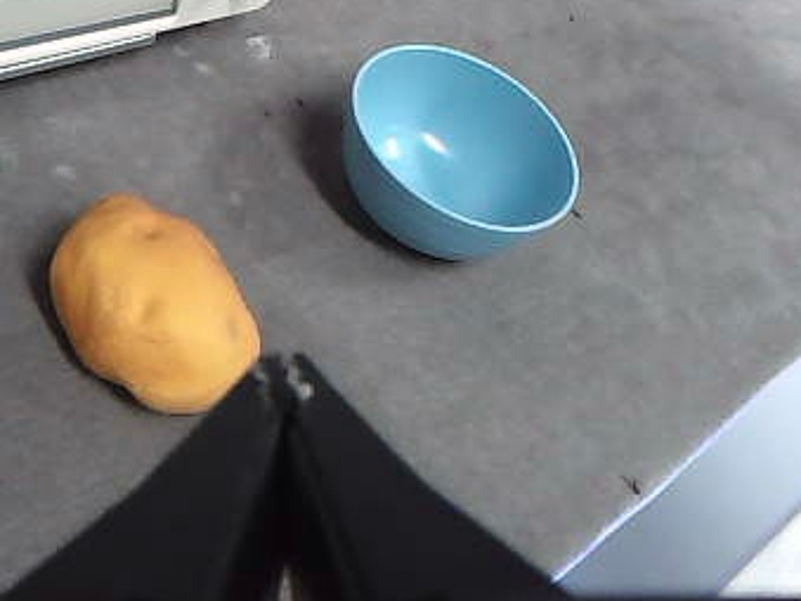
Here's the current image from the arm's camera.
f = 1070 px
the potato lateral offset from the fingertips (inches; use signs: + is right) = -2
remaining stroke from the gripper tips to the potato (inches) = 10
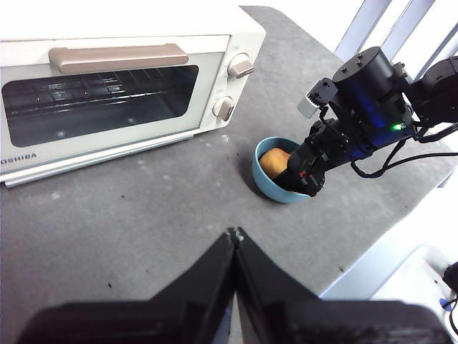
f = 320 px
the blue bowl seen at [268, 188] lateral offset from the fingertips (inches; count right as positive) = +2
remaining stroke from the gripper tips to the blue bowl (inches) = 14
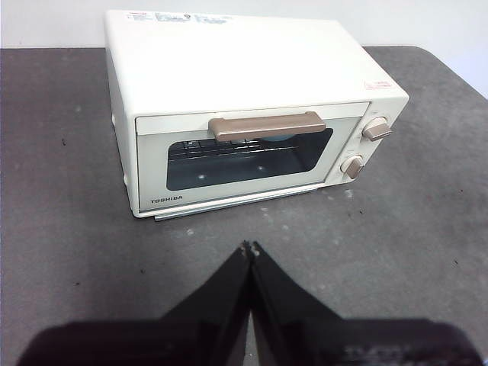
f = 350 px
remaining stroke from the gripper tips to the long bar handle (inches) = 11
